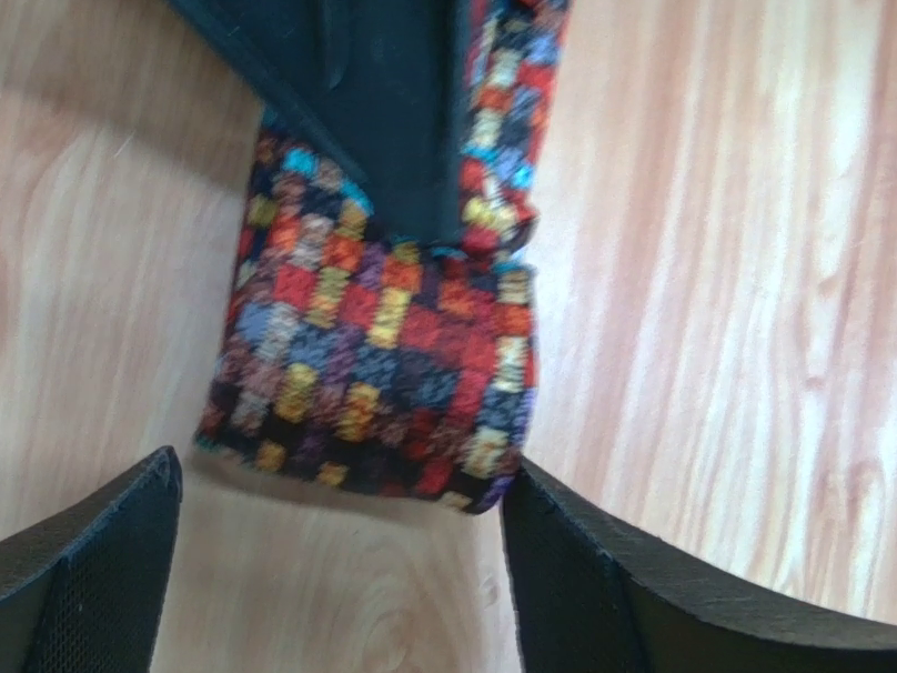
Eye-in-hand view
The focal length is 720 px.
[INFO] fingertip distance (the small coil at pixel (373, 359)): 3 centimeters.
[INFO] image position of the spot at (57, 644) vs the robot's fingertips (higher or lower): Lower.
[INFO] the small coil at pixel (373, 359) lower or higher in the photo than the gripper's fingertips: Higher.
